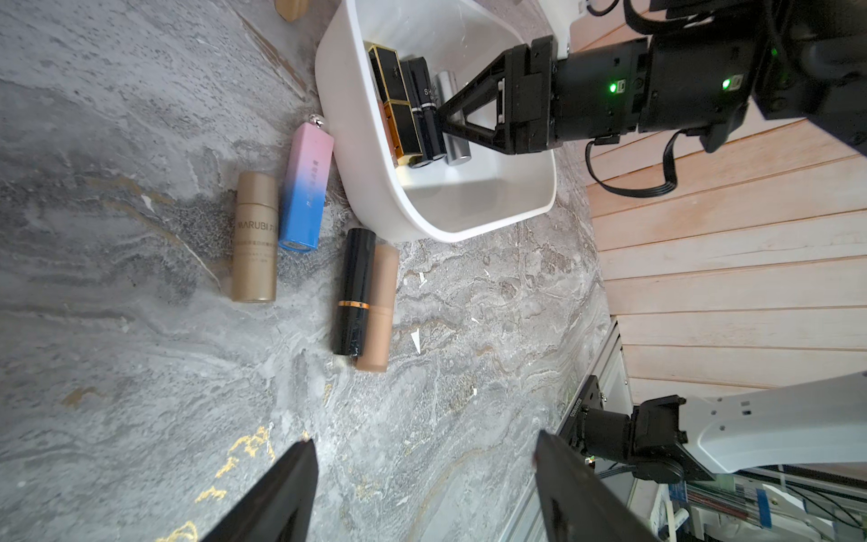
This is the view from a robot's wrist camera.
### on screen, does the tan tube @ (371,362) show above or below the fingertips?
Above.

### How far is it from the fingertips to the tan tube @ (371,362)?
10.7 cm.

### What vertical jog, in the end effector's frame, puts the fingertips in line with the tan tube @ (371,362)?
Down: 4.7 cm.

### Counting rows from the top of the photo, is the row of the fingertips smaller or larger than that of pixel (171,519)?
Smaller.

